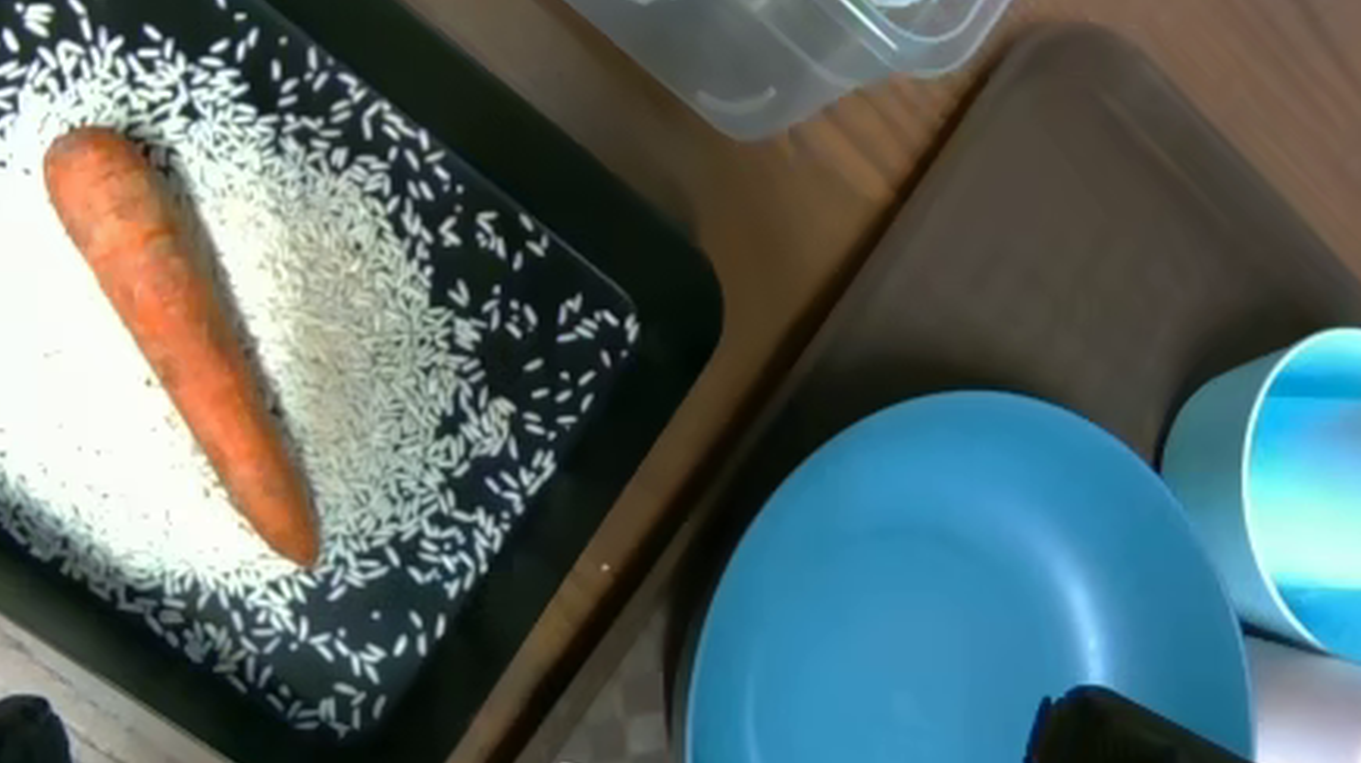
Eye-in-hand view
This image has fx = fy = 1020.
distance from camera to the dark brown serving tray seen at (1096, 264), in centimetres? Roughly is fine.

39 centimeters

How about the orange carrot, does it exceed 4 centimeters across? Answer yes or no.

No

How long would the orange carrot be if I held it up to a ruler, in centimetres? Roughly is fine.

13 centimeters

